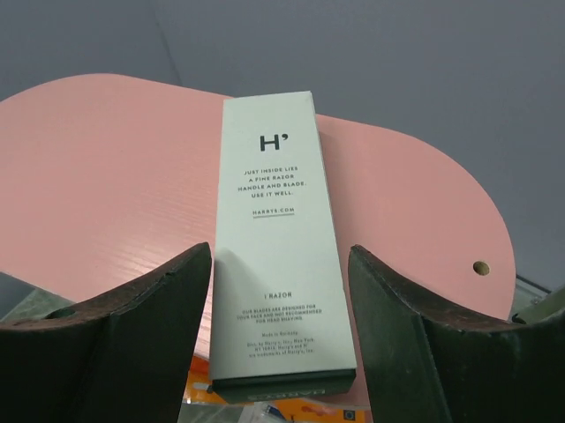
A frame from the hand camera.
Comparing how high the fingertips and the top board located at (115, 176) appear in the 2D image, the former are lower.
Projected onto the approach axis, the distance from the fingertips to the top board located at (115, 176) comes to 0.08 m.
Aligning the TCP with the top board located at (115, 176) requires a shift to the left.
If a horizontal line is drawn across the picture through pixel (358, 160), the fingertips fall below it.
